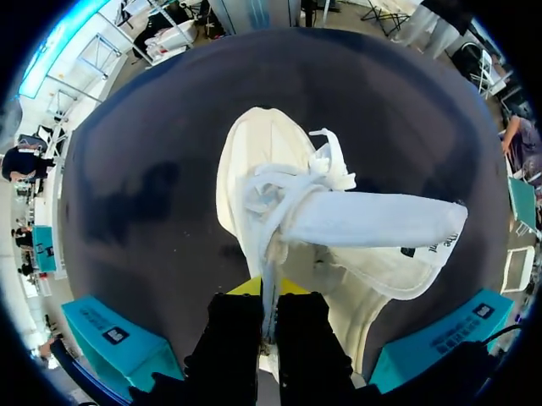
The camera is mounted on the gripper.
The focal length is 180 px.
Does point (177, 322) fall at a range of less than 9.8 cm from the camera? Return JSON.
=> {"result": false}
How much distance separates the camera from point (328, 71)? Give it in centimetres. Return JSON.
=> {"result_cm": 22.7}
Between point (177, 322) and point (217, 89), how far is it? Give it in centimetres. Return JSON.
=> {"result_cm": 41.9}
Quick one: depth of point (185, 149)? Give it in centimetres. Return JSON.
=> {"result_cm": 25.1}
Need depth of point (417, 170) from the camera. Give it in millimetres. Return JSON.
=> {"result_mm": 203}
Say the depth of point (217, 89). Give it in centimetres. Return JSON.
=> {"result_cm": 25.1}
